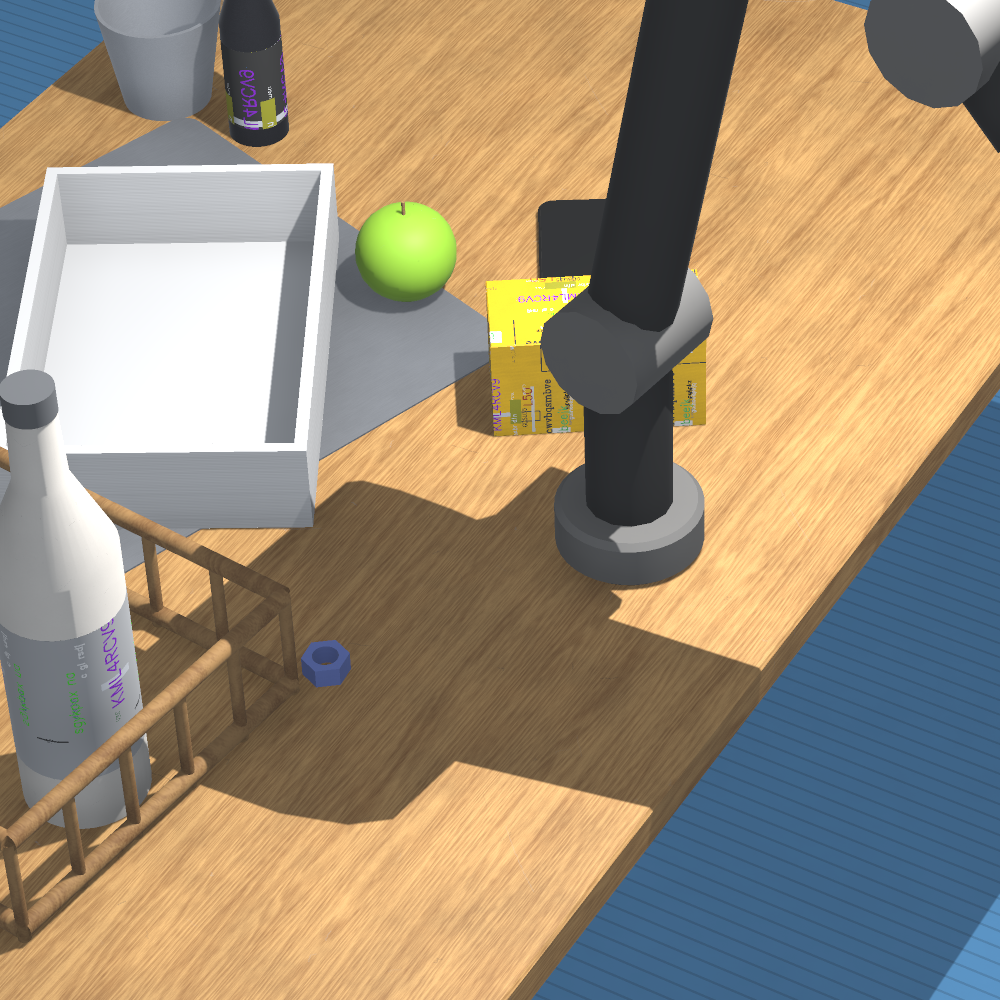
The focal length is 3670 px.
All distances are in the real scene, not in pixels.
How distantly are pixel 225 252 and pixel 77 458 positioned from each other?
0.296m

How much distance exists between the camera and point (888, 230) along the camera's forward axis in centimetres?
253.7

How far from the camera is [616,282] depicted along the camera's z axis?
2134mm

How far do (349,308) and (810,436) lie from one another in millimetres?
336

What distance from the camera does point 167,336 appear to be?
2.468 m

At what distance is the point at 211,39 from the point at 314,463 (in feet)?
1.432

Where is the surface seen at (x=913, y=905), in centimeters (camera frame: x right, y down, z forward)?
(33.8, 33.2, 299.9)

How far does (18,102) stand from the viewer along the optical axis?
3903mm

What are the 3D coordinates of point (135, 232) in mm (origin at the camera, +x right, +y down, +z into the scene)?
(-252, -185, 2541)

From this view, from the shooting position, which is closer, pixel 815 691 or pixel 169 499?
pixel 169 499

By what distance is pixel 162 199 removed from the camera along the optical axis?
2.521 metres

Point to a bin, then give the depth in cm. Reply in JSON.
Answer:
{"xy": [186, 335], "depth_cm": 246.8}

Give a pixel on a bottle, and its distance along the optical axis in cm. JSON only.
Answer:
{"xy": [62, 614], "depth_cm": 201.9}

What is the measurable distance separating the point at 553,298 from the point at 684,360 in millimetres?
95

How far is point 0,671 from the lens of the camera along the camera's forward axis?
2.234m

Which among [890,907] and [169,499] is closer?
[169,499]

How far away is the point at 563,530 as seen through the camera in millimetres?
2272

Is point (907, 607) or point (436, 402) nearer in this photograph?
point (436, 402)

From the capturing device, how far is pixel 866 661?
3.217 m
